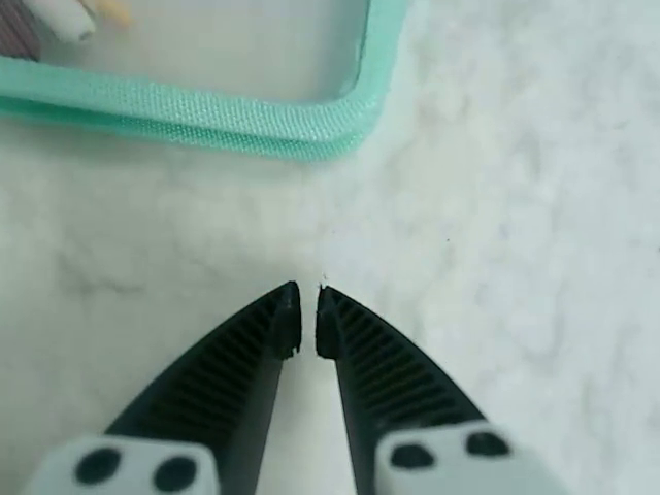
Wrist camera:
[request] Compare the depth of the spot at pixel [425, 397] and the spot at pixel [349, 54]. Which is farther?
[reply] spot at pixel [349, 54]
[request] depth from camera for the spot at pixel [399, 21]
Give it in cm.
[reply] 16.9
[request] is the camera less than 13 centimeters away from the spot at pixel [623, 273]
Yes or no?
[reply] No
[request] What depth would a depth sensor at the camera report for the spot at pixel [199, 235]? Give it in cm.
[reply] 17.0
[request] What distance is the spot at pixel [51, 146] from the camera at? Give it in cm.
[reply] 17.1
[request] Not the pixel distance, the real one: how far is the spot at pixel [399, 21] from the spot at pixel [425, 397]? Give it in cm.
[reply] 13.5
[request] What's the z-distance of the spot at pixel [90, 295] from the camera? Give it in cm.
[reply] 16.6
